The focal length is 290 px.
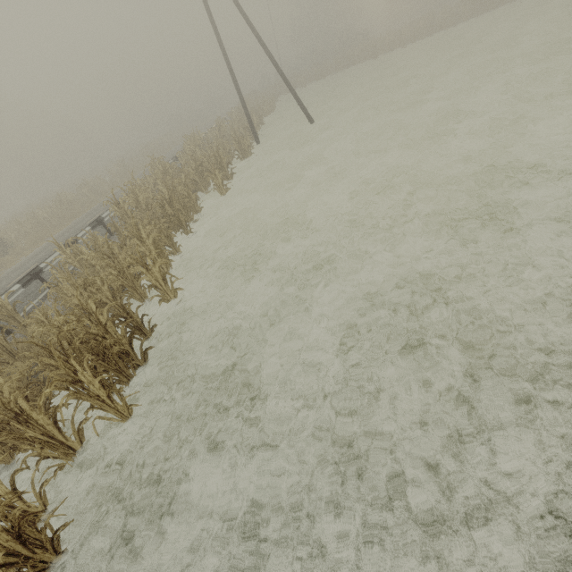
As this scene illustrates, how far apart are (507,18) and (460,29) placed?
521cm

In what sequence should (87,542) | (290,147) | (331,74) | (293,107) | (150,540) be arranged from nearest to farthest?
(150,540)
(87,542)
(290,147)
(293,107)
(331,74)

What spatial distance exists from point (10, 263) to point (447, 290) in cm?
2329

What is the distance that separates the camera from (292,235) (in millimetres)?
8320

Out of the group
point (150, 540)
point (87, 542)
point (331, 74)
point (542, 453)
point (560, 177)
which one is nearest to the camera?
point (542, 453)

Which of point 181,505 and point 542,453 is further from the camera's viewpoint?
point 181,505

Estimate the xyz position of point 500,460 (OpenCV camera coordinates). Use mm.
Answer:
(2219, 1811, 2965)

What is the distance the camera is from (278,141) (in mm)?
19469

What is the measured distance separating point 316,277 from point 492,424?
398 centimetres

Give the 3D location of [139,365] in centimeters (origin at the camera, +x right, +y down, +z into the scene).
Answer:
(-290, 159, 567)

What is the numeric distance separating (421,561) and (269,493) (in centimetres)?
167

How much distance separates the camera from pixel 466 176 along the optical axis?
24.5ft

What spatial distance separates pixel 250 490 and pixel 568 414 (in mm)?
3696

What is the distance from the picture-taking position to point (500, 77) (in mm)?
12500

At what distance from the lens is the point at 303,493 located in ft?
11.0

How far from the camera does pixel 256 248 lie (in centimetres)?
852

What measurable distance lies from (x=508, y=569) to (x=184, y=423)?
13.7ft

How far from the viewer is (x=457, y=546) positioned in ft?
8.59

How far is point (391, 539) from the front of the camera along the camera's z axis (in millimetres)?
2799

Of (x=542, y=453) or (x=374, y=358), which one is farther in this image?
(x=374, y=358)

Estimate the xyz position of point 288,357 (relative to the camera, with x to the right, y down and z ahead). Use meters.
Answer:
(0.04, 1.23, 4.96)

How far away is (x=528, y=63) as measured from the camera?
12570mm

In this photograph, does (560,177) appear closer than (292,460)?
No
